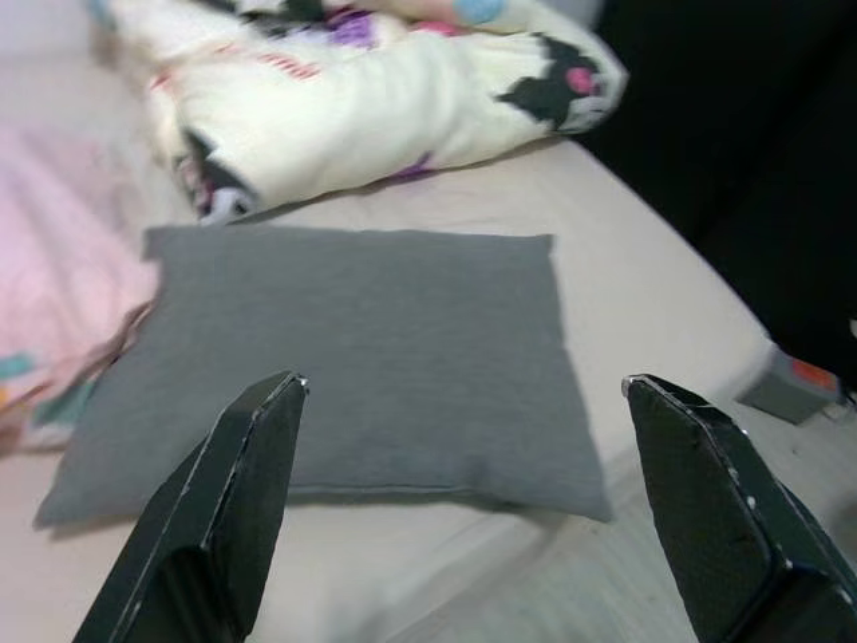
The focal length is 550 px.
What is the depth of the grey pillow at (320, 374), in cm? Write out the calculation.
Real span: about 22.5 cm
Endpoints: (318, 231), (322, 494)
Span in the image = sqrt((322 - 318)^2 + (494 - 231)^2) = 263 px
Distance = focal length * real span / span in the image = 550 * 22.5 / 263 = 47.1 cm
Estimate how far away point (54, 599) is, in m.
0.38
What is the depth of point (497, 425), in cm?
41.5
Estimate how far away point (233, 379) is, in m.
0.39
